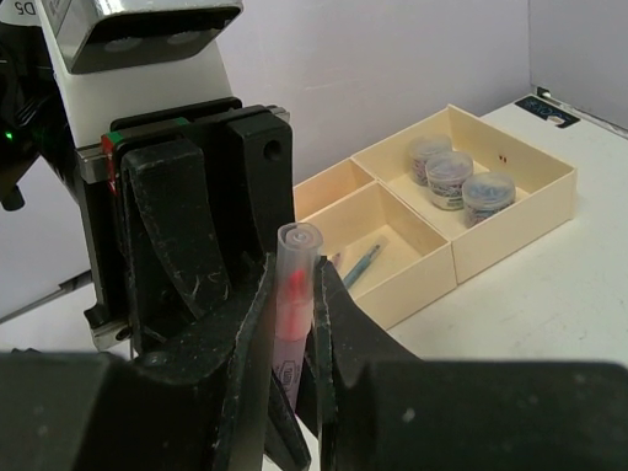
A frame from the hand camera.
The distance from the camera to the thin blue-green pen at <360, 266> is 55.8 cm.
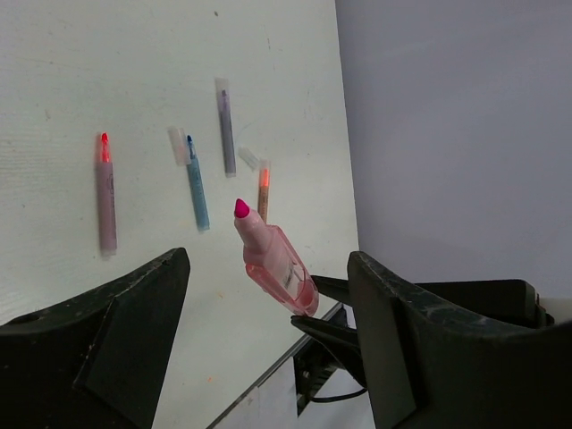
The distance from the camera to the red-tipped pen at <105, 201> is 30.0 cm.
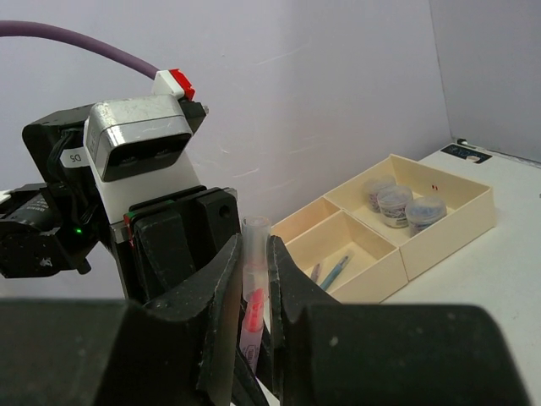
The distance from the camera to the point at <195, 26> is 57.1 cm.
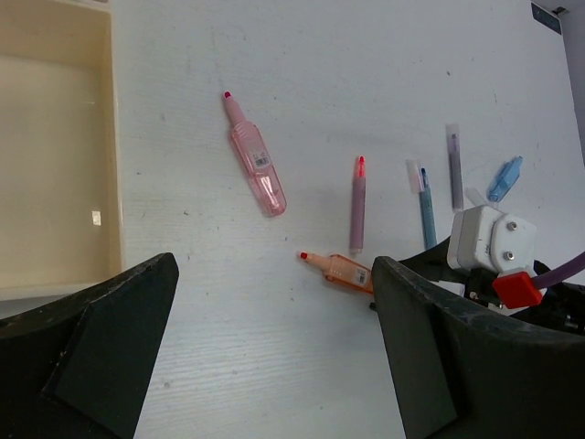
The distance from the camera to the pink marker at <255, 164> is 31.8 cm.
